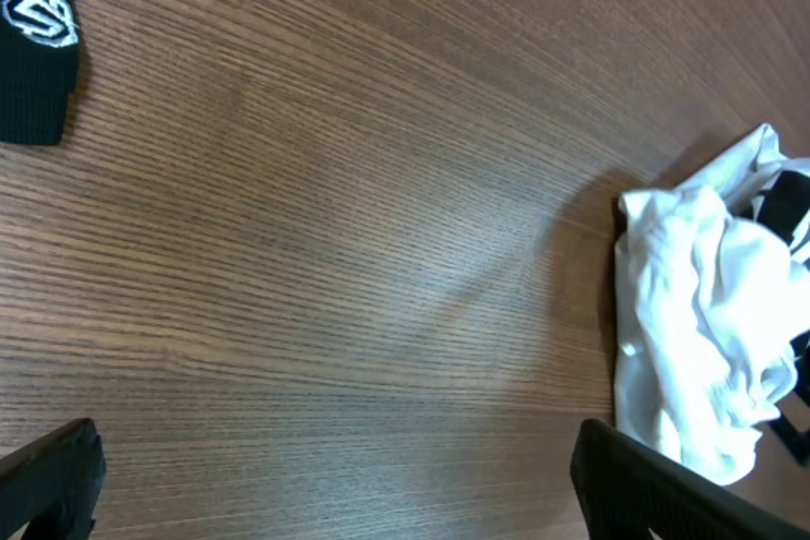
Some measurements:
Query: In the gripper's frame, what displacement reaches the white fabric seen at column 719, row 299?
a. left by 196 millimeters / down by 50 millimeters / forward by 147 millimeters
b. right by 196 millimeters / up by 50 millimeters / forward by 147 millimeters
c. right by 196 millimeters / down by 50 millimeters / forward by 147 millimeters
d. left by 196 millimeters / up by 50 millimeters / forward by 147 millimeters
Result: c. right by 196 millimeters / down by 50 millimeters / forward by 147 millimeters
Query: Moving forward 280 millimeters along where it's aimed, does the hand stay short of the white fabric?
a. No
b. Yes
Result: a. No
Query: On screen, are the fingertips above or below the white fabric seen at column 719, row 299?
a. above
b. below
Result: b. below
